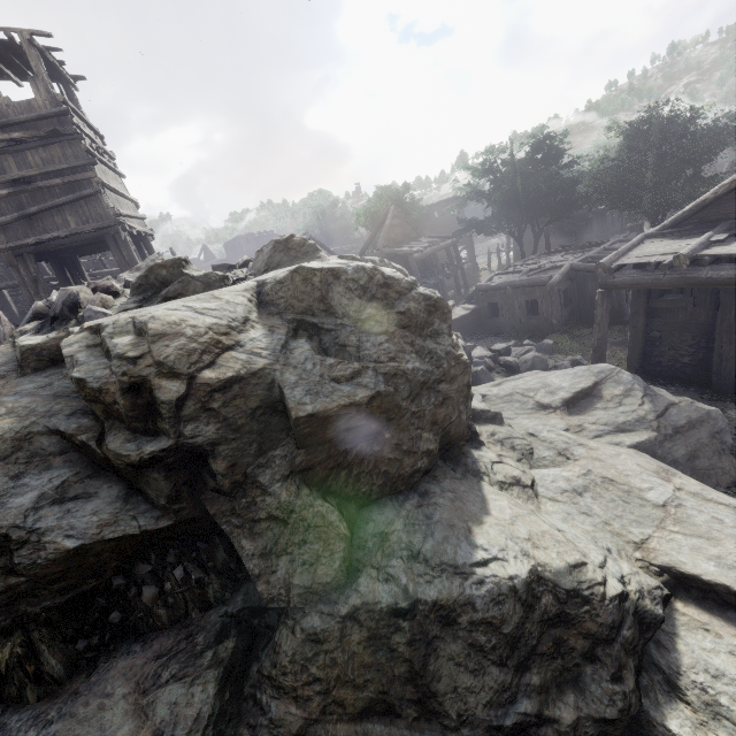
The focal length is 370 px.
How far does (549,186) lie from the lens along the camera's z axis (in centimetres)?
3272

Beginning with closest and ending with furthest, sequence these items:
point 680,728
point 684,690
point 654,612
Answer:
point 680,728 → point 684,690 → point 654,612

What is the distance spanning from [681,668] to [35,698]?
6.99 m

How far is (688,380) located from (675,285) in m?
4.22

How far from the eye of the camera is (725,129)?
23.2 m

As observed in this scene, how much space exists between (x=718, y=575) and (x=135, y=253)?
16670 millimetres

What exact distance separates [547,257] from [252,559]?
86.4 feet

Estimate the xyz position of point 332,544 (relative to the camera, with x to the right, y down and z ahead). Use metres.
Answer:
(-0.40, 2.00, 4.17)

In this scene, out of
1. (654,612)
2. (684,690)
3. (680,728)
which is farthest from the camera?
(654,612)

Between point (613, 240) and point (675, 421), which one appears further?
point (613, 240)

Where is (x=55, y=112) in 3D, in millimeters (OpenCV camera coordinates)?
(-9651, -7909, 11375)

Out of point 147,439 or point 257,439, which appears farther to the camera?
point 257,439

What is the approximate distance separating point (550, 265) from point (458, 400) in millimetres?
18096

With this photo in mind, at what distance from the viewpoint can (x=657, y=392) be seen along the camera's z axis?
10.0 metres

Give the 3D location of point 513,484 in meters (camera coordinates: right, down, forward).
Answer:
(2.70, 2.17, 6.83)

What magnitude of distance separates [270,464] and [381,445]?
63.0 inches

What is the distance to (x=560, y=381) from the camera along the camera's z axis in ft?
35.2

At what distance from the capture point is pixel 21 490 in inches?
153

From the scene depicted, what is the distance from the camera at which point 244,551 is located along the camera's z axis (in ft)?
13.7

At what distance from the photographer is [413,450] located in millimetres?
5539

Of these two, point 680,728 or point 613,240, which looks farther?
point 613,240

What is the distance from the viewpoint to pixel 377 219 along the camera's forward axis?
43562 mm

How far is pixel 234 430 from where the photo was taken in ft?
13.3
